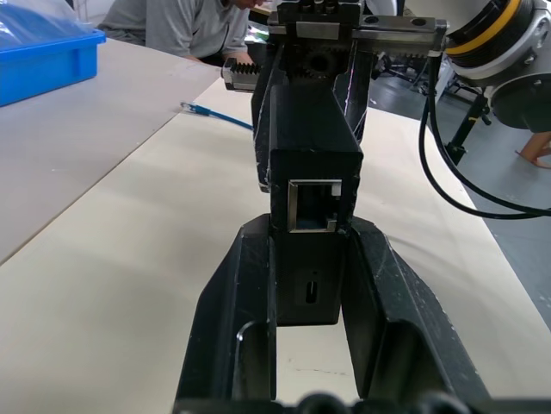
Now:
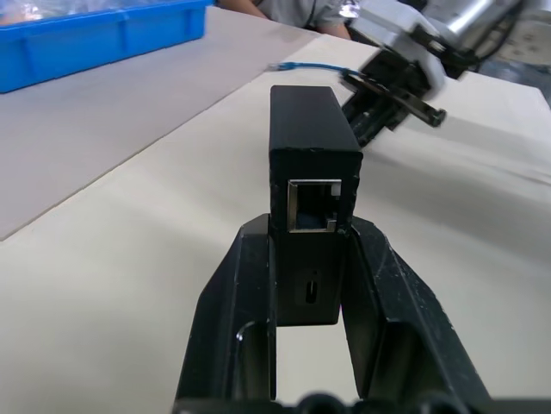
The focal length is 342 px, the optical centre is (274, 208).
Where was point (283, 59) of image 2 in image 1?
[194, 101]
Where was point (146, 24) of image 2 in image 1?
[22, 67]
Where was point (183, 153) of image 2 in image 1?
[86, 239]
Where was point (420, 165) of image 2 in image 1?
hidden
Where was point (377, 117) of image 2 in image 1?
hidden
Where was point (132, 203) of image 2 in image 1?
[21, 328]
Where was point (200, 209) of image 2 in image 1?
[116, 319]
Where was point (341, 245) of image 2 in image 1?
on the gripper
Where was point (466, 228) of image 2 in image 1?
hidden
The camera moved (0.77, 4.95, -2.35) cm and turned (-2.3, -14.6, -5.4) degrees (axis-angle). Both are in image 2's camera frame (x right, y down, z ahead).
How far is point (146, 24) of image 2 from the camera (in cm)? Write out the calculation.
In image 1: (22, 67)
Lens distortion: small
Corrected for the turn = (22, 67) rotated by (2.3, 14.6, 5.4) degrees = (147, 54)
Parallax in y = 54 - 24 = 30 px
Pixels from centre = 54 - 208 = -154 px
Depth = (focal length * move down - pixels from centre * move ahead) / parallax = (342 * 4.95 - (-154) * (-2.35)) / 30 = (1692.9 - 361.9) / 30 = 1331 / 30 = 44.4 cm
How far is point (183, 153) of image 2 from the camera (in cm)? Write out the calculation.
In image 1: (86, 239)
Lens distortion: small
Corrected for the turn = (86, 239) rotated by (2.3, 14.6, 5.4) degrees = (186, 211)
Parallax in y = 211 - 153 = 58 px
Pixels from centre = 211 - 208 = 3 px
Depth = (focal length * move down - pixels from centre * move ahead) / parallax = (342 * 4.95 - 3 * (-2.35)) / 58 = (1692.9 - (-7.05)) / 58 = 1699.95 / 58 = 29.3 cm
